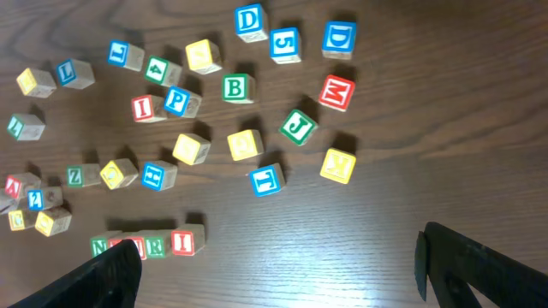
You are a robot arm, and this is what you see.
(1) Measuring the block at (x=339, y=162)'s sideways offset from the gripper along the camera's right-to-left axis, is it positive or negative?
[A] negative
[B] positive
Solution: A
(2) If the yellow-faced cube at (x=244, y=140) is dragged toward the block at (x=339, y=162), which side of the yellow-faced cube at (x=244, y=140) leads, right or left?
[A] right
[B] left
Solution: A
